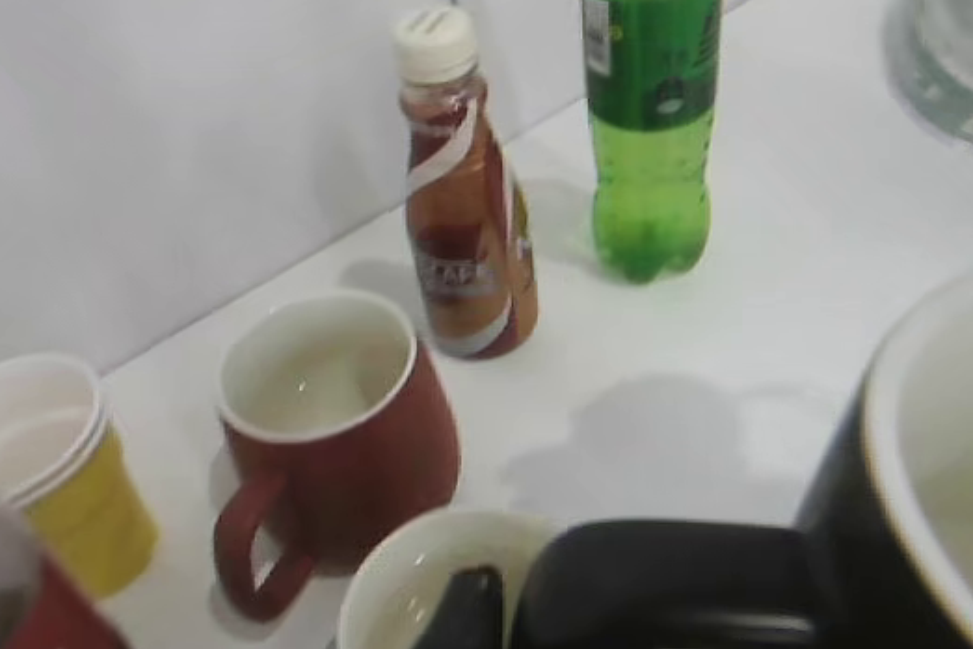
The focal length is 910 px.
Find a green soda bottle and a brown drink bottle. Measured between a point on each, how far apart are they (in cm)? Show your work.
Green soda bottle: at (655, 110), depth ≈ 40.6 cm
Brown drink bottle: at (466, 203), depth ≈ 38.8 cm
Offset across the image ≈ 9.4 cm
Depth offset = 40.6 - 38.8 = 1.8 cm
Straight-line distance = √(offset across the image² + depth offset²) = √(9.4² + 1.8²) = 9.6 cm
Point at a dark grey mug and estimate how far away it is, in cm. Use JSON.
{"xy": [866, 640], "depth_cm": 8.6}
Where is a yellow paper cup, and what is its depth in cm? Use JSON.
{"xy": [43, 471], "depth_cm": 33.1}
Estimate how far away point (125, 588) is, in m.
0.39
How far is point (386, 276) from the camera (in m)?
0.51
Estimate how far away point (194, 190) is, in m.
0.47
